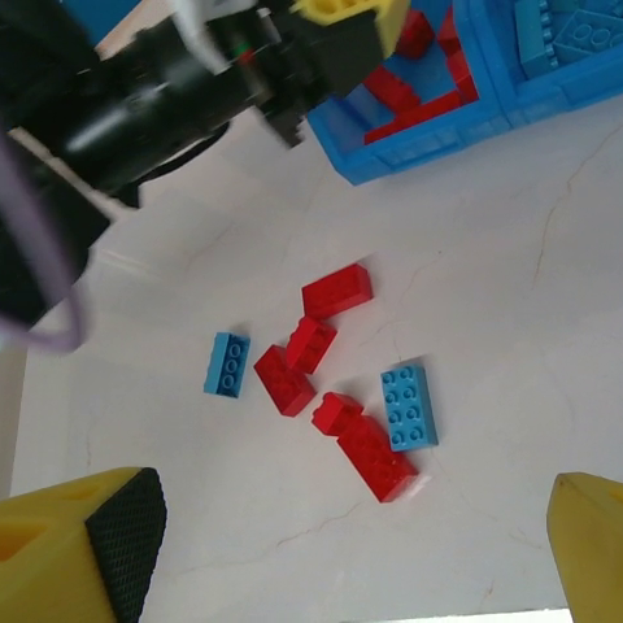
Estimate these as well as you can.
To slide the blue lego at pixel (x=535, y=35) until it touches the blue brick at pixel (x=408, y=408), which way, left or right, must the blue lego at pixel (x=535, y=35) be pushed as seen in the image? Left.
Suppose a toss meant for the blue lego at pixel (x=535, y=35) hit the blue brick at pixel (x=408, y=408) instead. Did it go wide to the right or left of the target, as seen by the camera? Left.
